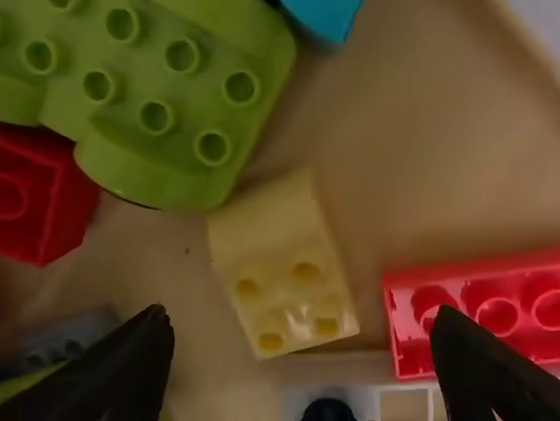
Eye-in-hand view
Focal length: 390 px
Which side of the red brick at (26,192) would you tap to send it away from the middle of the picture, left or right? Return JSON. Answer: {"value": "right"}
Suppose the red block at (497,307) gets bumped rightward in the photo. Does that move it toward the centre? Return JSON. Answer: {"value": "no"}
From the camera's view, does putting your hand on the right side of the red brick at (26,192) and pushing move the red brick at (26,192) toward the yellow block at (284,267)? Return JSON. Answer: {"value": "no"}
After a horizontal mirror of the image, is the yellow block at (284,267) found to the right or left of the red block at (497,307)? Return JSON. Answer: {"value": "right"}
